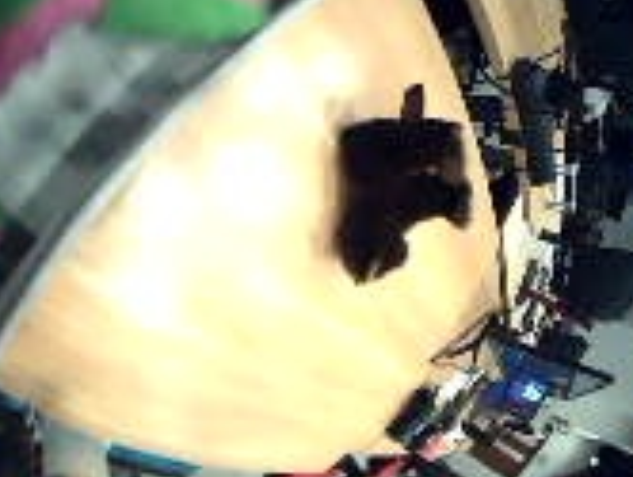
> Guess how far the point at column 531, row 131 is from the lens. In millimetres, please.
Its depth is about 451 millimetres.
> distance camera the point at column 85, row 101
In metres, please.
It's roughly 0.157 metres from the lens.
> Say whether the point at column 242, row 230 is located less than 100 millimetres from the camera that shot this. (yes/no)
No.
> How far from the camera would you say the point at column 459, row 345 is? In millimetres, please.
I'd say 953 millimetres.
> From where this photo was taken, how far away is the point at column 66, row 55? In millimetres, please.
Looks like 133 millimetres.
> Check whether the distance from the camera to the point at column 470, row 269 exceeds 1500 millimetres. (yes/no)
No.
